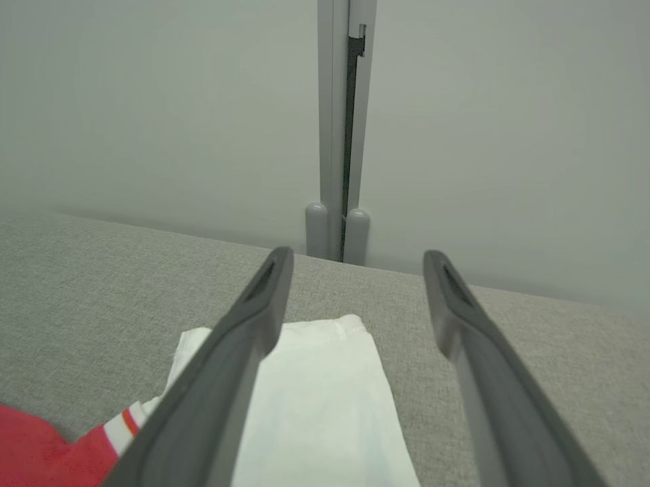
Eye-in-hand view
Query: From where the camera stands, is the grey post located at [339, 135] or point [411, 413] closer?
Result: Point [411, 413]
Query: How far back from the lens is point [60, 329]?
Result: About 22.8cm
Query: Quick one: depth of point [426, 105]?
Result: About 41.2cm
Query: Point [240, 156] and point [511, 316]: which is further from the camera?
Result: Point [240, 156]
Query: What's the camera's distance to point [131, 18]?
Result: About 44.6cm
